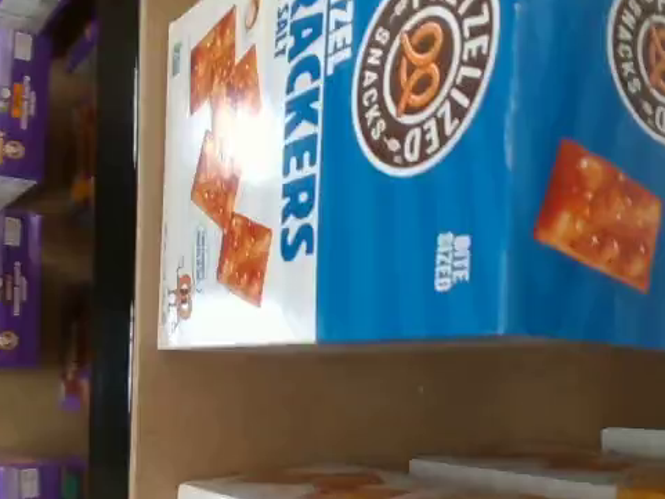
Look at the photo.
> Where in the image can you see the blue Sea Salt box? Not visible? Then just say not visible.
(479,148)
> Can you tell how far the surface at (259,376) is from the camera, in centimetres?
37.2 centimetres
